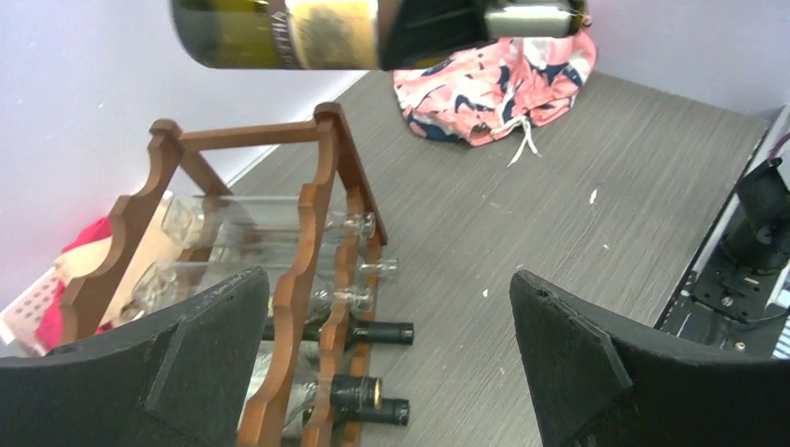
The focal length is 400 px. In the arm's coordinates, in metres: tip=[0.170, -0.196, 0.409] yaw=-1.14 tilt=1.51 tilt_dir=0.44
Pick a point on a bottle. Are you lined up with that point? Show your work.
Bottle: pixel (275, 34)
Spot straight below the gripper: (453, 440)
Offset right in the image ≈ -0.080 m
Offset up in the image ≈ 0.195 m
Image right, in the arm's axes = (cos(yaw), sin(yaw)) = (cos(-1.14), sin(-1.14)) = (0.418, -0.909)
Image up, in the arm's axes = (-sin(yaw), cos(yaw)) = (0.909, 0.418)
Move = offset right × image right + offset up × image up = -0.080 × (0.418, -0.909) + 0.195 × (0.909, 0.418) = (0.144, 0.154) m
New position = tip + move = (0.170, -0.196) + (0.144, 0.154) = (0.314, -0.042) m
Length of the move = √(0.144² + 0.154²) = 0.211 m
Lined up (within 0.02 m)? 0.211 ≥ 0.02, so no
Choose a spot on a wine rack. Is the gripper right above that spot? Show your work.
Wine rack: pixel (176, 146)
Spot straight below the gripper: (453, 440)
Offset right in the image ≈ -0.285 m
Offset up in the image ≈ 0.284 m
Image right, in the arm's axes = (cos(yaw), sin(yaw)) = (cos(-1.14), sin(-1.14)) = (0.418, -0.909)
Image up, in the arm's axes = (-sin(yaw), cos(yaw)) = (0.909, 0.418)
Move = offset right × image right + offset up × image up = -0.285 × (0.418, -0.909) + 0.284 × (0.909, 0.418) = (0.139, 0.378) m
New position = tip + move = (0.170, -0.196) + (0.139, 0.378) = (0.309, 0.182) m
Length of the move = √(0.139² + 0.378²) = 0.403 m
Lined up (within 0.02 m)? 0.403 ≥ 0.02, so no
